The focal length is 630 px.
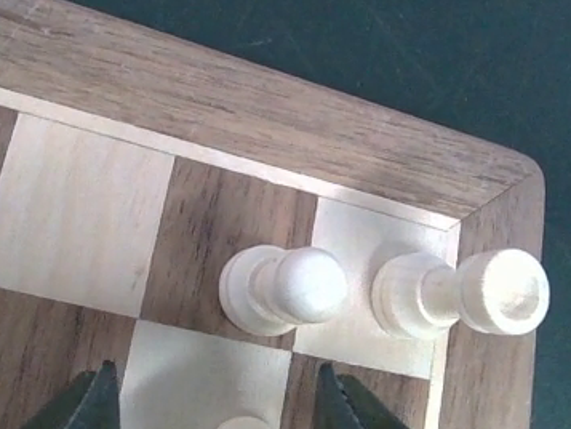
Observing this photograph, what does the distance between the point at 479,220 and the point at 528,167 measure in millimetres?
19

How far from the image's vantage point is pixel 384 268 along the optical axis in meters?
0.127

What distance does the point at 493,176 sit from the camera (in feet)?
0.467

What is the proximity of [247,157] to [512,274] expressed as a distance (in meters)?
0.051

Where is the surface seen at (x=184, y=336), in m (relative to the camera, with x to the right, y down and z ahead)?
(-0.018, 0.022, 0.111)

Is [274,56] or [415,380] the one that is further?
[274,56]

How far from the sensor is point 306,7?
161 millimetres

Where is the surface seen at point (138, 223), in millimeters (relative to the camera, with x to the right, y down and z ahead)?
(-27, 2, 111)

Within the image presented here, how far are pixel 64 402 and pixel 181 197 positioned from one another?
48mm

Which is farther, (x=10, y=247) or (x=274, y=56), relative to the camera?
(x=274, y=56)

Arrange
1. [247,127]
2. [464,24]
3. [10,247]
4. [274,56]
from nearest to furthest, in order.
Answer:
[10,247] < [247,127] < [274,56] < [464,24]

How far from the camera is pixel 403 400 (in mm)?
126

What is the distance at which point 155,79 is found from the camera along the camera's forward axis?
11.6cm

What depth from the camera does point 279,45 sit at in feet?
0.513

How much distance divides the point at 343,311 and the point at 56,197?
58 millimetres

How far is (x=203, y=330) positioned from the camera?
11.3cm

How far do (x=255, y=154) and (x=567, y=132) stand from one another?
10.8 cm

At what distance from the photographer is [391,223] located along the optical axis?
0.429 ft

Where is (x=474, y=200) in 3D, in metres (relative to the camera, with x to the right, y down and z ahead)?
(0.040, -0.003, 0.140)

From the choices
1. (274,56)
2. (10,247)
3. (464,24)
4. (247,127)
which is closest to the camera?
(10,247)

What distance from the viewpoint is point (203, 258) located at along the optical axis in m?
0.115

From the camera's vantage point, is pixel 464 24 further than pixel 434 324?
Yes
